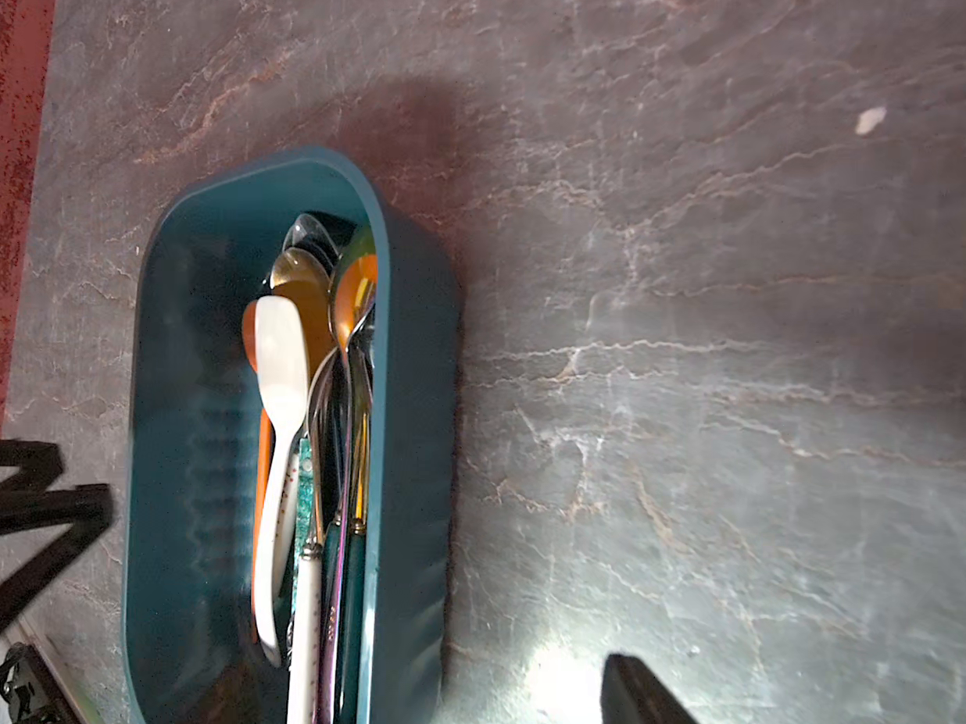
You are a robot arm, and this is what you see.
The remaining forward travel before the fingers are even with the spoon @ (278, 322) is 0.174m.
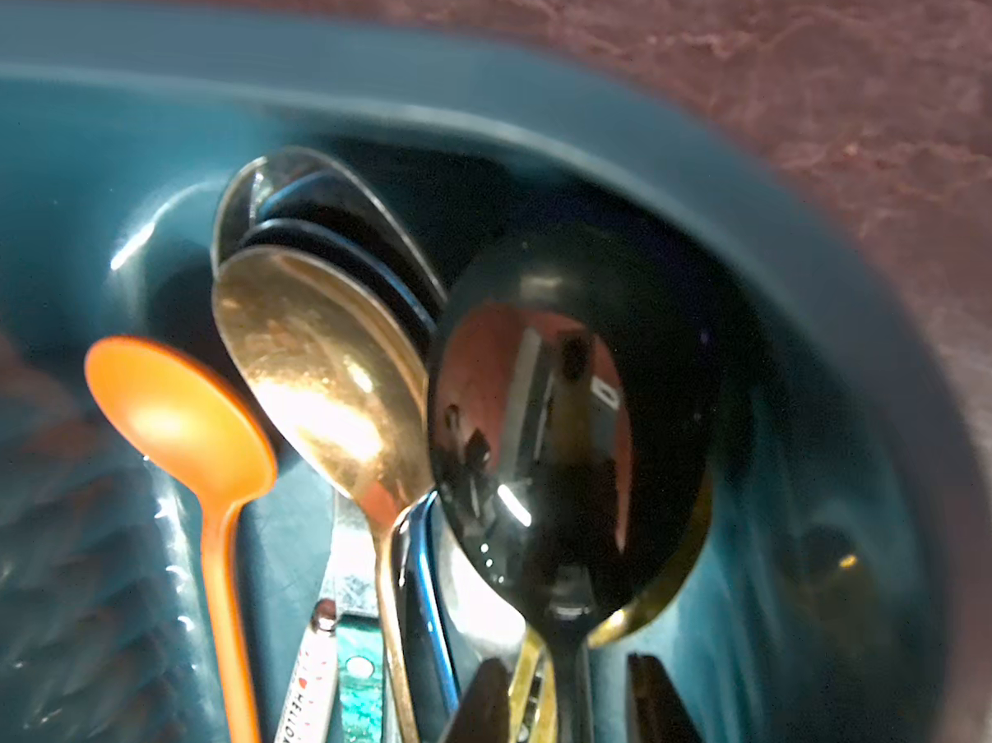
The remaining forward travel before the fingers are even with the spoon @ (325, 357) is 0.016m.
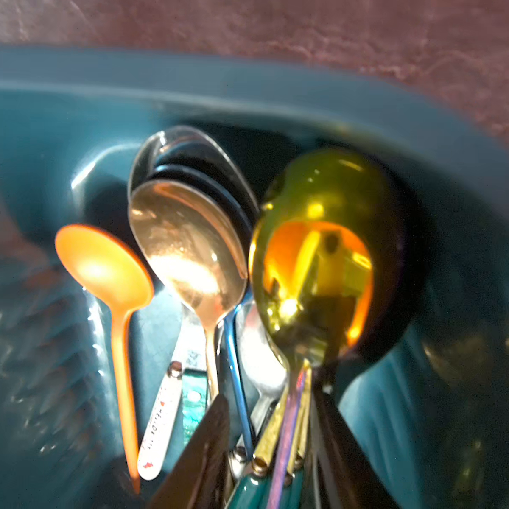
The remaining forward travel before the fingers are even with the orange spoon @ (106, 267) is 0.034m.
